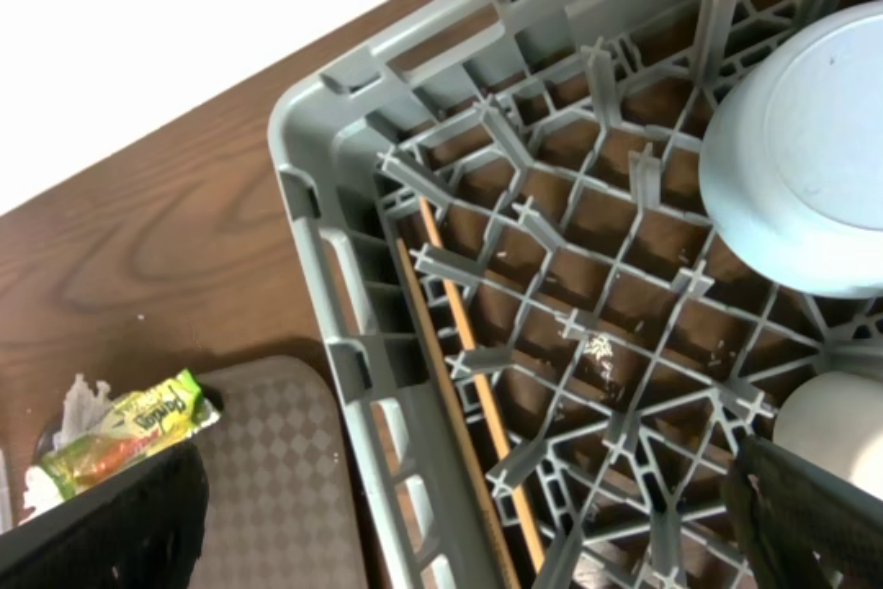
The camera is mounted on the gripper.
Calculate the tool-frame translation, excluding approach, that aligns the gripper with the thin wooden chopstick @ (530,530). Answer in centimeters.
3.9 centimeters to the right, 16.7 centimeters down
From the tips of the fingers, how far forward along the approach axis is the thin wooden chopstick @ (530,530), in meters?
0.137 meters
